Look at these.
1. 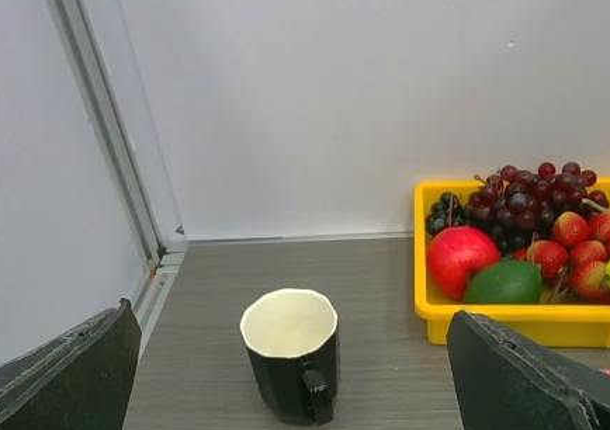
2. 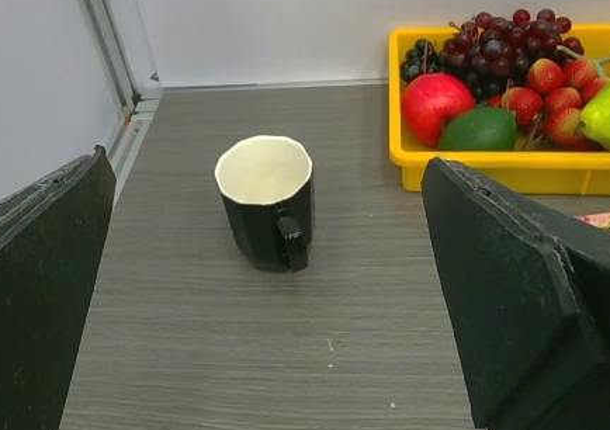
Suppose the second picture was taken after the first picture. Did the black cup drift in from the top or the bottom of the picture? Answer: The bottom.
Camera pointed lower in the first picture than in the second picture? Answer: No.
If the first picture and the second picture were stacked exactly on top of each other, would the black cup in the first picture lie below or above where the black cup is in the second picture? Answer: Below.
